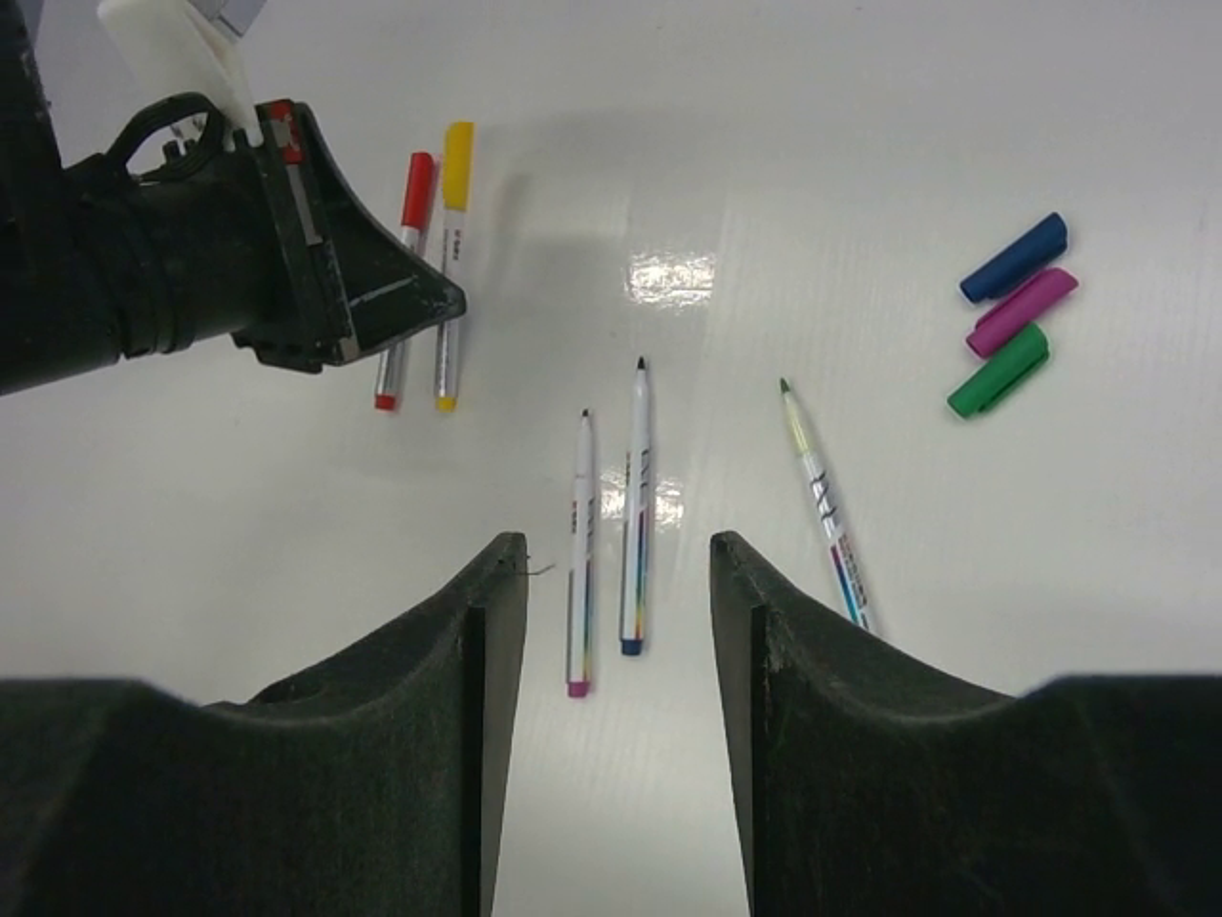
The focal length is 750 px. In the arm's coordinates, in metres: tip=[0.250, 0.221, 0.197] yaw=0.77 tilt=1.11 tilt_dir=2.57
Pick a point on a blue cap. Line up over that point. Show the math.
Blue cap: at (1045, 243)
Going straight down, the gripper lands at: (799, 571)
Gap right in the image ≈ 0.101 m
Gap up in the image ≈ 0.121 m
Image right, in the arm's axes = (cos(yaw), sin(yaw)) = (cos(0.77), sin(0.77)) = (0.718, 0.696)
Image up, in the arm's axes = (-sin(yaw), cos(yaw)) = (-0.696, 0.718)
Move = gap right × image right + gap up × image up = 0.101 × (0.718, 0.696) + 0.121 × (-0.696, 0.718) = (-0.012, 0.157) m
Goal = tip + move = (0.250, 0.221) + (-0.012, 0.157) = (0.238, 0.378) m
Distance to move = √((-0.012)² + 0.157²) = 0.157 m
Already lined up (within 0.02 m)? 0.157 ≥ 0.02, so no
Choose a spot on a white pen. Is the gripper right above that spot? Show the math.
White pen: at (638, 488)
Going straight down, the gripper lands at: (799, 571)
Gap right in the image ≈ -0.068 m
Gap up in the image ≈ 0.039 m
Image right, in the arm's axes = (cos(yaw), sin(yaw)) = (cos(0.77), sin(0.77)) = (0.718, 0.696)
Image up, in the arm's axes = (-sin(yaw), cos(yaw)) = (-0.696, 0.718)
Move = gap right × image right + gap up × image up = -0.068 × (0.718, 0.696) + 0.039 × (-0.696, 0.718) = (-0.076, -0.019) m
Goal = tip + move = (0.250, 0.221) + (-0.076, -0.019) = (0.174, 0.202) m
Distance to move = √((-0.076)² + (-0.019)²) = 0.078 m
Lined up (within 0.02 m)? 0.078 ≥ 0.02, so no
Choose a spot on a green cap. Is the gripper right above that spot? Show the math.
Green cap: at (1024, 354)
Going straight down, the gripper lands at: (799, 571)
Gap right in the image ≈ 0.090 m
Gap up in the image ≈ 0.078 m
Image right, in the arm's axes = (cos(yaw), sin(yaw)) = (cos(0.77), sin(0.77)) = (0.718, 0.696)
Image up, in the arm's axes = (-sin(yaw), cos(yaw)) = (-0.696, 0.718)
Move = gap right × image right + gap up × image up = 0.090 × (0.718, 0.696) + 0.078 × (-0.696, 0.718) = (0.010, 0.119) m
Goal = tip + move = (0.250, 0.221) + (0.010, 0.119) = (0.260, 0.340) m
Distance to move = √(0.010² + 0.119²) = 0.119 m
Lined up (within 0.02 m)? 0.119 ≥ 0.02, so no
